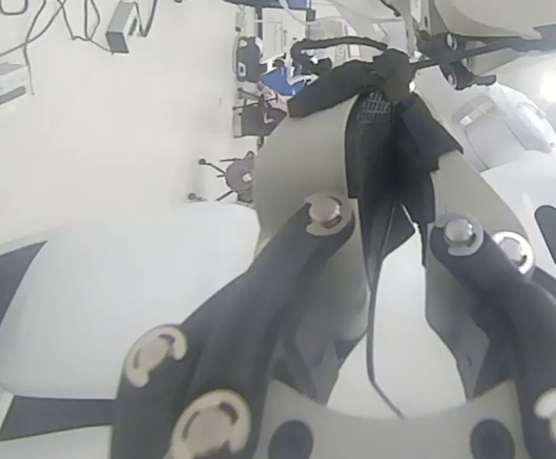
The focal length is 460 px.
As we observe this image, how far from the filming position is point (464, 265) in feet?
0.284

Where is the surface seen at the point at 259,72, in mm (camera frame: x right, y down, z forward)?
(-189, -1569, 4649)

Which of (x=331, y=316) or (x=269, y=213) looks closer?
(x=331, y=316)

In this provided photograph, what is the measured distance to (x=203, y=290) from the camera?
443mm

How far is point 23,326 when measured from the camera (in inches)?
17.78

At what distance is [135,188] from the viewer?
291.9 centimetres

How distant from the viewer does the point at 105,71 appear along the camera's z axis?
2363 mm

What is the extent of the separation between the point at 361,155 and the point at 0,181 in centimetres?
184.0

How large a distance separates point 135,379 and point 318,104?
0.080 metres

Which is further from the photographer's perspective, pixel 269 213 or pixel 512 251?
pixel 269 213

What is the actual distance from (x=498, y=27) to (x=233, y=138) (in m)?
4.769

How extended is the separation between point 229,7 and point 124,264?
14.239 ft

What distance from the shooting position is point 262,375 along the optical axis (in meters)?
0.081

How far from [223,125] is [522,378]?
482.1 cm

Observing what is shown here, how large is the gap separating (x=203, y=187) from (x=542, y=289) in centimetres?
431.1

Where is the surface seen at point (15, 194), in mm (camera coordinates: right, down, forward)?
(-818, -154, 1834)

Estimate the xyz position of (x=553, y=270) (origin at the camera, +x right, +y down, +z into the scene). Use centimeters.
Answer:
(24.4, 4.0, 39.1)

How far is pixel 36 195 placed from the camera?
196.7 cm

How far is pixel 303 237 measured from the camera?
3.90 inches

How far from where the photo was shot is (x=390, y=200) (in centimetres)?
12.9
